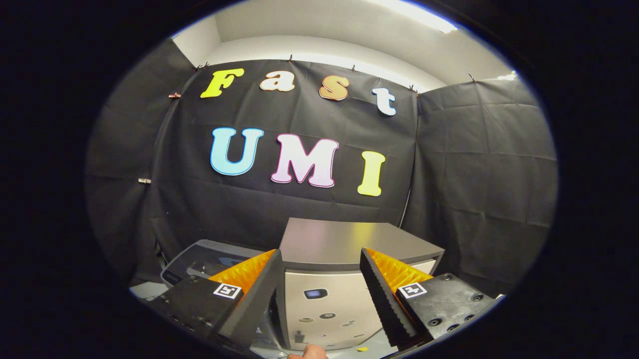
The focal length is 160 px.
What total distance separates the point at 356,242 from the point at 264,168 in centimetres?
69.3

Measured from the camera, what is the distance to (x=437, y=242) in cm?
69.3

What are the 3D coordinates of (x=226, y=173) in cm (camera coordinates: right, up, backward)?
(-54.4, 8.3, -79.9)

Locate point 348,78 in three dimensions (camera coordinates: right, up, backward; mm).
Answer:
(175, 884, -916)

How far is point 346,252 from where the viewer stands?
28.1 cm

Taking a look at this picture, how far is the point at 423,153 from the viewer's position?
916mm

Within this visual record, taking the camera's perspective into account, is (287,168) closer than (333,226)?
No

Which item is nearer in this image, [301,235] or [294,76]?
[301,235]

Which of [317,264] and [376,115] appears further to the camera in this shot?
[376,115]

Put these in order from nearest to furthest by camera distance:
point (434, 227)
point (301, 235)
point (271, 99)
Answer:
point (301, 235)
point (434, 227)
point (271, 99)

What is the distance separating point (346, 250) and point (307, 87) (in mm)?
1063

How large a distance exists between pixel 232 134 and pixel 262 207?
0.517m

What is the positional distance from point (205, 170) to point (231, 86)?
68.7cm

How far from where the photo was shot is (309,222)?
0.490 meters

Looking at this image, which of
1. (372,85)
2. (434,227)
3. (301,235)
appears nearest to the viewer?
(301,235)

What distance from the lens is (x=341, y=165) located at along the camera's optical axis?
3.007ft

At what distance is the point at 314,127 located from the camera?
888mm

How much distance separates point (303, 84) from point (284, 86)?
0.408 feet

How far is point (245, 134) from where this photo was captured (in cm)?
81.6

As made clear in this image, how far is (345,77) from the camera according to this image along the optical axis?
0.915 meters

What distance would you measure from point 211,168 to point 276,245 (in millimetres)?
639

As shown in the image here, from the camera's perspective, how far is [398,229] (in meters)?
0.467

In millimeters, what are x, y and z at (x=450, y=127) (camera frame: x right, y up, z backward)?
(767, 407, -708)
